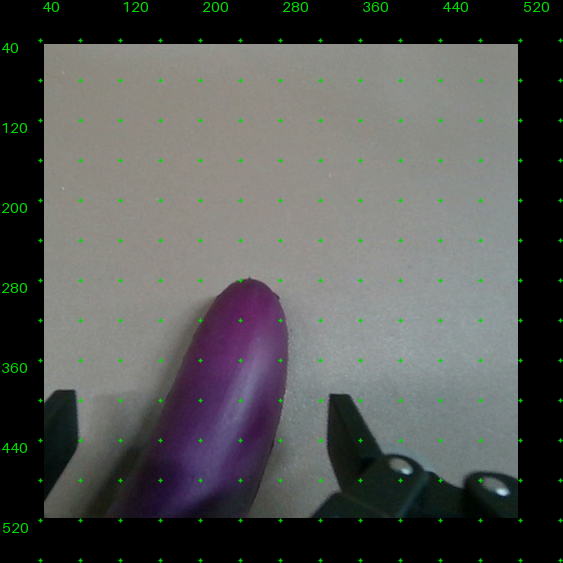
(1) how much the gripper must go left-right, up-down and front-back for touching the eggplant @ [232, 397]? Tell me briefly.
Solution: Approximately 0.011 m to the right, 0.019 m up and 0.025 m back.
